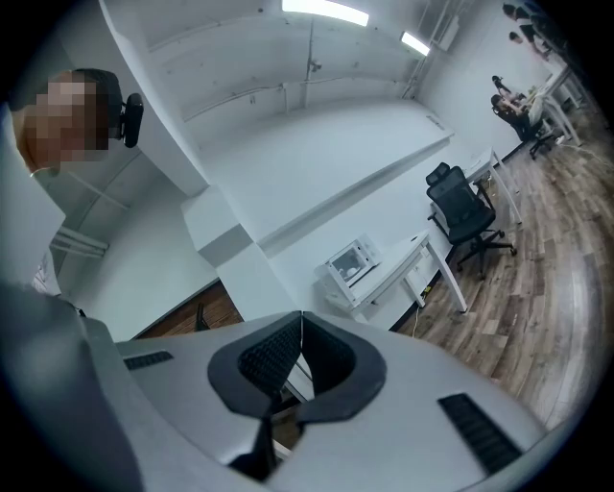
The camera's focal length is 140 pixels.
* **measured depth of the microwave:** 1111 mm
* **point [245, 192] depth:** 1308 mm
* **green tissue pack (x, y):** Not found
* **point [183, 171] to point [242, 233] dist:** 694 mm
